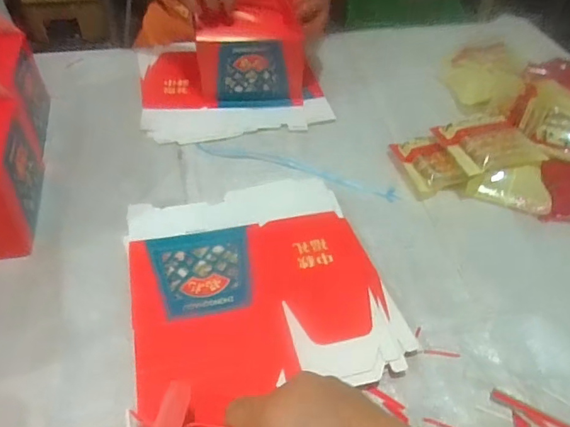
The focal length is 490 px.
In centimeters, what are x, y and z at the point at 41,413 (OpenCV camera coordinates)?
(-22.3, 18.3, 44.7)

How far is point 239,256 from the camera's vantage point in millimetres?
580

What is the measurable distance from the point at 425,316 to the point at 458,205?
188mm

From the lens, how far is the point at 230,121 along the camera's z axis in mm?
776

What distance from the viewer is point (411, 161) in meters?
0.701

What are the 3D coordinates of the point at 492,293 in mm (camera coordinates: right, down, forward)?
(243, 94, 570)

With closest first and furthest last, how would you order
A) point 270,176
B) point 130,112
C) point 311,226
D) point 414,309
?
point 414,309 < point 311,226 < point 270,176 < point 130,112

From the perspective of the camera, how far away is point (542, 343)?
530 mm

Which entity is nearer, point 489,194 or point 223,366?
point 223,366

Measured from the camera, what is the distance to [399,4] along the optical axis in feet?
6.474

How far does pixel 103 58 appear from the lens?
0.867m

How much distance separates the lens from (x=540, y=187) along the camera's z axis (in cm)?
66.6

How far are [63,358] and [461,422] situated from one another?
395 mm

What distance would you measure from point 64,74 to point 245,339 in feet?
1.896

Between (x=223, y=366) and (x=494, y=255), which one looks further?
(x=494, y=255)

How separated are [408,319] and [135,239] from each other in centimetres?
33.4

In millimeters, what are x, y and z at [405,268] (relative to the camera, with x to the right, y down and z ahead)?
(147, 67, 596)

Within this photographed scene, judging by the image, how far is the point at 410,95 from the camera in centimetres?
84.4

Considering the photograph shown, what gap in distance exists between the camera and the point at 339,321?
1.726 ft

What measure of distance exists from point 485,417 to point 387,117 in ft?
1.561

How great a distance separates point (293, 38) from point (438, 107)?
27.1 cm

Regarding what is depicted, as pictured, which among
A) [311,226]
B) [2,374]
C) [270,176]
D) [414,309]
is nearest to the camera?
[2,374]

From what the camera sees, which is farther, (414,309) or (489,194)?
(489,194)
